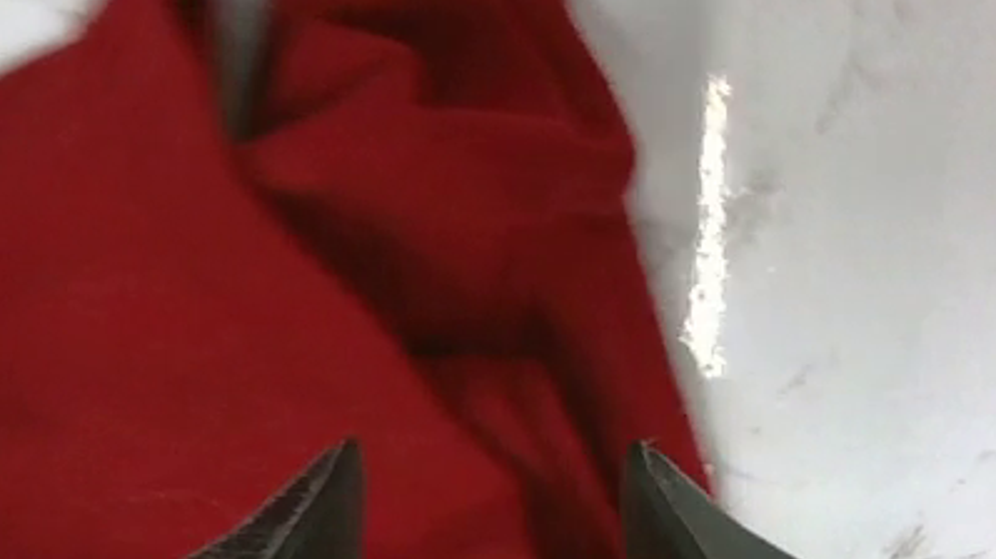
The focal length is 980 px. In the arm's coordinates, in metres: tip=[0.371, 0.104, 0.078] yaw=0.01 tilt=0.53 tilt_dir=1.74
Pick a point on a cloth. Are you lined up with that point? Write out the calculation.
Cloth: at (71, 323)
Going straight down, the gripper lands at: (514, 358)
Gap right in the picture ~ -0.091 m
Gap up in the picture ~ 0.006 m
Picture right, in the arm's axes = (cos(yaw), sin(yaw)) = (cos(0.01), sin(0.01)) = (1.000, 0.010)
Picture up, in the arm's axes = (-sin(yaw), cos(yaw)) = (-0.010, 1.000)
Move = gap right * picture right + gap up * picture up = -0.091 * (1.000, 0.010) + 0.006 * (-0.010, 1.000) = (-0.091, 0.005) m
Goal = tip + move = (0.371, 0.104) + (-0.091, 0.005) = (0.280, 0.109) m
Distance to move = sqrt((-0.091)**2 + 0.005**2) = 0.091 m
Lined up (within 0.02 m)? 0.091 >= 0.02, so no
